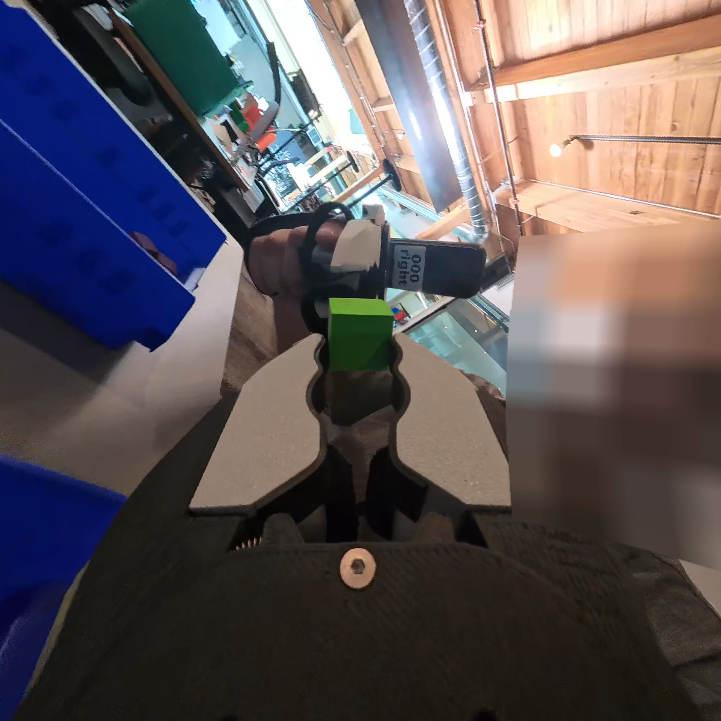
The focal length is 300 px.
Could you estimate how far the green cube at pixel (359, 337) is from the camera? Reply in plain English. Looking through the camera, the green cube at pixel (359, 337) is about 12.2 cm away.
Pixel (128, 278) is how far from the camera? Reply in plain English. Measured from the camera, pixel (128, 278) is 24.1 cm away.
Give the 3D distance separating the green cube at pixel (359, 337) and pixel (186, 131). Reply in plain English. The vector from the green cube at pixel (359, 337) to pixel (186, 131) has a length of 196.3 cm.
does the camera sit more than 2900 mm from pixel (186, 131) No.
